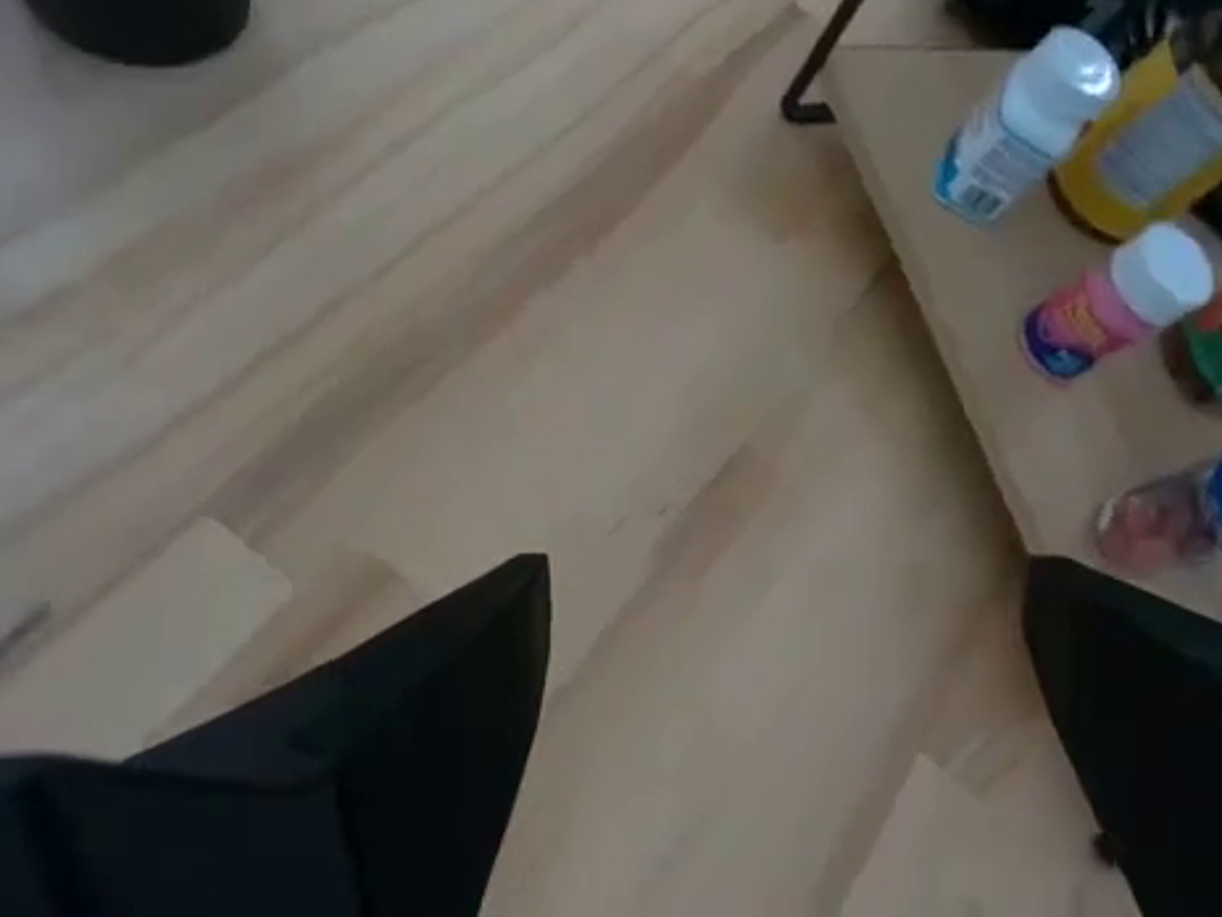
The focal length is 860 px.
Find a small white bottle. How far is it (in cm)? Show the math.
Location: (1020, 130)
Edge pixels: (990, 95), (1059, 157)
Size in the image = √((1059 − 990)² + (157 − 95)²) = 93 px
Real size ≈ 4.1 cm
Depth = focal length × real size / size in the image = 860 × 4.1 / 93 = 37.9 cm
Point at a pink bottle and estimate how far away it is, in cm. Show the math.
Location: (1131, 296)
Edge pixels: (1091, 269), (1140, 338)
Size in the image = √((1140 − 1091)² + (338 − 269)²) = 85 px
Real size ≈ 3.6 cm
Depth = focal length × real size / size in the image = 860 × 3.6 / 85 = 36.4 cm
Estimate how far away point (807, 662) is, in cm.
35.9
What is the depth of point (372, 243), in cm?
35.3
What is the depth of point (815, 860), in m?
0.331
